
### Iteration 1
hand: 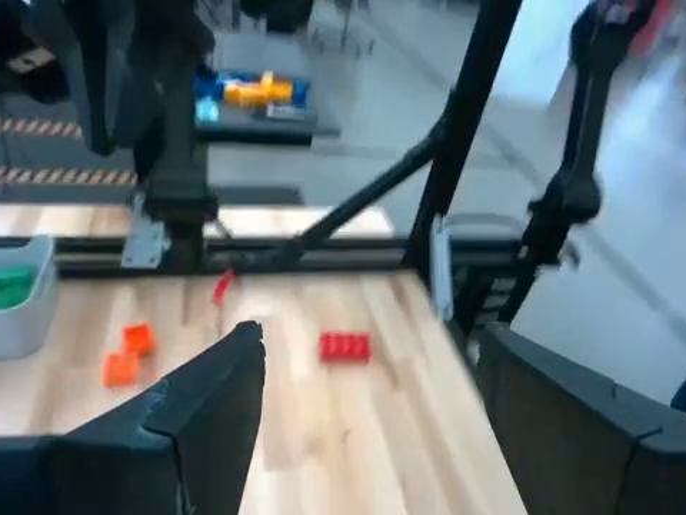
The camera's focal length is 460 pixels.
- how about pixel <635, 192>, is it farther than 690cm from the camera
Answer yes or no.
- no
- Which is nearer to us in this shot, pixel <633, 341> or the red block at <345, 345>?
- the red block at <345, 345>
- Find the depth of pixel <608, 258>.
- roughly 250.7cm

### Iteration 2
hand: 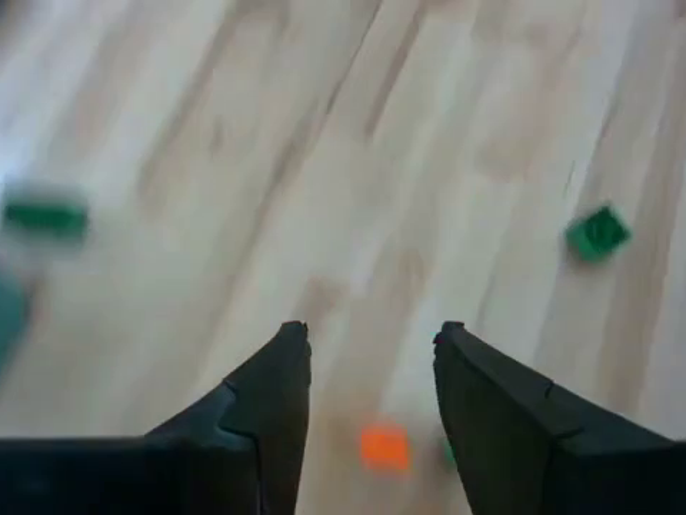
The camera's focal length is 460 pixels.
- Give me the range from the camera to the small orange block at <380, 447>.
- roughly 32.0cm
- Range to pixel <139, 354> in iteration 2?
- roughly 35.2cm
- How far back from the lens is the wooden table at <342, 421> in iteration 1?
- roughly 52.4cm
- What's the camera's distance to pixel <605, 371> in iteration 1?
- roughly 184.7cm
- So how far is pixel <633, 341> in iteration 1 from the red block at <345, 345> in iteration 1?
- roughly 191.2cm
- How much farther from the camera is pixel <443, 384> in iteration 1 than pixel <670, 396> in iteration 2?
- 25.8cm
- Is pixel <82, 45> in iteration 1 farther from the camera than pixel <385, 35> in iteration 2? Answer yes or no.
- no
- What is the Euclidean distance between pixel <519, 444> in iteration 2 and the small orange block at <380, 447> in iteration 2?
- roughly 27.4cm
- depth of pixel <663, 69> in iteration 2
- roughly 41.2cm
